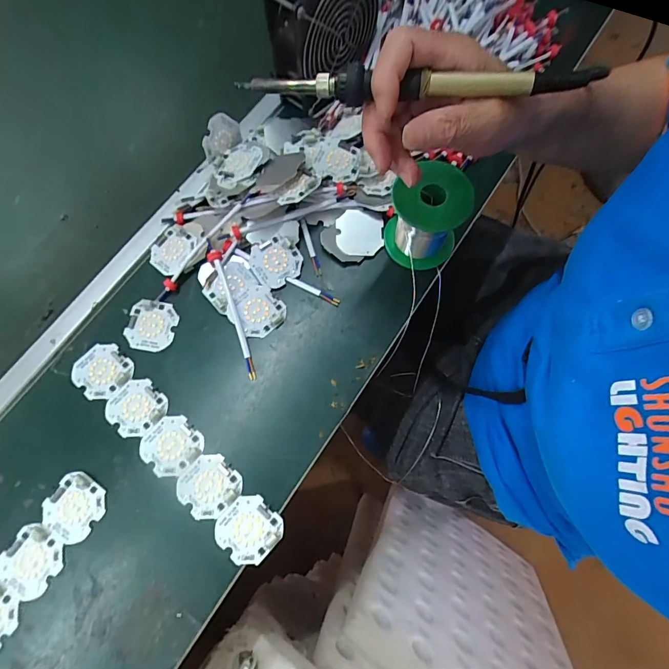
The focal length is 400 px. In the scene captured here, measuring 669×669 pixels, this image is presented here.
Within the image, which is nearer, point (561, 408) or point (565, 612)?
point (561, 408)

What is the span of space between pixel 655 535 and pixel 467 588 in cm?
60.7

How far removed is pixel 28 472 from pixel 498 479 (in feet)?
1.480

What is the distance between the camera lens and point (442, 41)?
23.1cm

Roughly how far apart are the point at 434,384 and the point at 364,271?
185mm

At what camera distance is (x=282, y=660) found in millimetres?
404

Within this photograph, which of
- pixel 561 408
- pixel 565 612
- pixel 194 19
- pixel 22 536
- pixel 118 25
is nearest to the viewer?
pixel 561 408

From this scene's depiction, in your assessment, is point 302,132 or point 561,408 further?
point 302,132

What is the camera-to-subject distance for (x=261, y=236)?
39.1 cm

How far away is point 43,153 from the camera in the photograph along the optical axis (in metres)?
0.557

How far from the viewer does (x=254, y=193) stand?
390mm

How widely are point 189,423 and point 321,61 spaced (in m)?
0.373

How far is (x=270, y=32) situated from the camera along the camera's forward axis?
1.245 ft

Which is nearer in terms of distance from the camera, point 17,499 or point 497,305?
point 17,499

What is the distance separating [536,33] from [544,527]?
1.791 ft

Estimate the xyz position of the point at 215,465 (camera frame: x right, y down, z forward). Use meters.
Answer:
(-0.100, 0.110, 0.341)

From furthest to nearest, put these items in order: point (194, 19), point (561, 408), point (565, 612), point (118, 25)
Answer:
1. point (565, 612)
2. point (118, 25)
3. point (194, 19)
4. point (561, 408)

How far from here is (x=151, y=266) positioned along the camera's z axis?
15.61 inches

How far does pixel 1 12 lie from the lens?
0.476 meters

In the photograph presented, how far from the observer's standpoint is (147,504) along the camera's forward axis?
0.331 metres

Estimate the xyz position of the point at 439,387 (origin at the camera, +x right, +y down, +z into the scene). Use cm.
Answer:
(12.8, 6.4, 49.4)

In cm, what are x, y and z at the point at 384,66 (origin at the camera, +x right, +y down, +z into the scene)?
(2.9, -15.4, 23.2)

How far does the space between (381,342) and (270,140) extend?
0.236 meters
